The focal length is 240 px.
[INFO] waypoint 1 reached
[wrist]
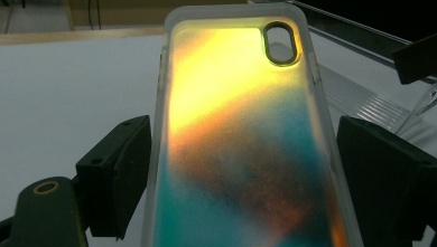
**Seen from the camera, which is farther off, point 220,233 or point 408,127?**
Point 408,127

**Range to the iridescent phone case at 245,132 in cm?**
8.6 centimeters

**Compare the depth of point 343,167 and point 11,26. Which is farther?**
Point 11,26

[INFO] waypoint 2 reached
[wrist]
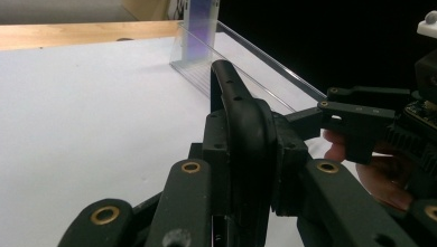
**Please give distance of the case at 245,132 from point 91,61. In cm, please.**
33.7 centimeters

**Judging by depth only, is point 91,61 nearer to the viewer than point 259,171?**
No

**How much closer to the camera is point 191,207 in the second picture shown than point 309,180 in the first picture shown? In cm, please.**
2.1 centimeters

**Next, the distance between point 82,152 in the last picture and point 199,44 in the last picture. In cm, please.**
24.9 centimeters

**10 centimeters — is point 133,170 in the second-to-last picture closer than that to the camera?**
Yes

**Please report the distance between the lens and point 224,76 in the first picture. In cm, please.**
9.9 centimeters

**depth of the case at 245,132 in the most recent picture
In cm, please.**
8.4 centimeters

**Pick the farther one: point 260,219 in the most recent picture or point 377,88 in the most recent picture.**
Point 377,88 in the most recent picture

